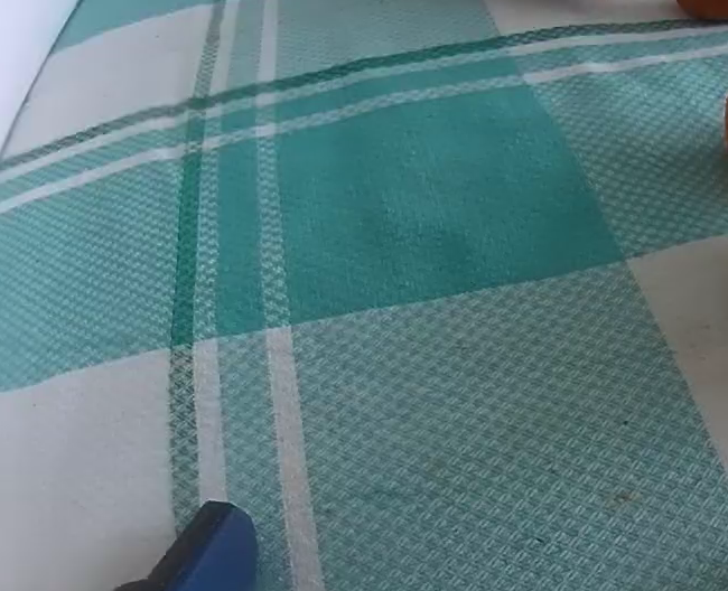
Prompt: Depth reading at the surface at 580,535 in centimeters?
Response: roughly 10.7 centimeters

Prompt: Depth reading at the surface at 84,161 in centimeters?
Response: roughly 20.4 centimeters

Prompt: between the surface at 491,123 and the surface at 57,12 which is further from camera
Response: the surface at 57,12

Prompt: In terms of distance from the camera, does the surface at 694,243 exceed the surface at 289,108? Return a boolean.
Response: false

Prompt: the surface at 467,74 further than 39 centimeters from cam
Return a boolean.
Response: false

